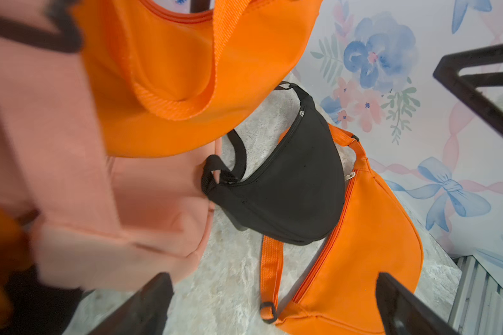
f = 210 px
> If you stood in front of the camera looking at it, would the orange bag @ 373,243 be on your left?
yes
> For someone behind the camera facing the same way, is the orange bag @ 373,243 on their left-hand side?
no
